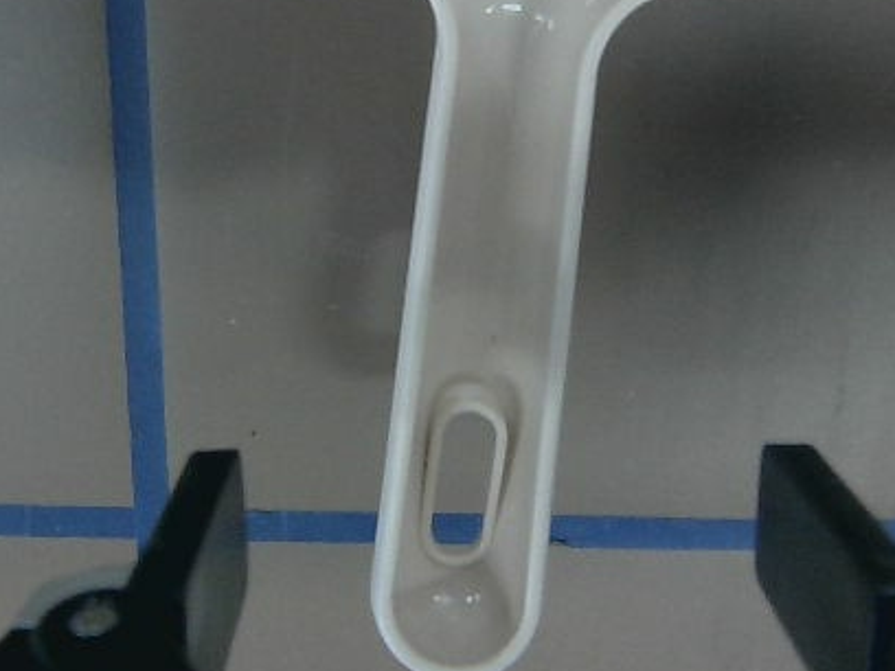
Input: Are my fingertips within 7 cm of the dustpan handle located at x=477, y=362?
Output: Yes
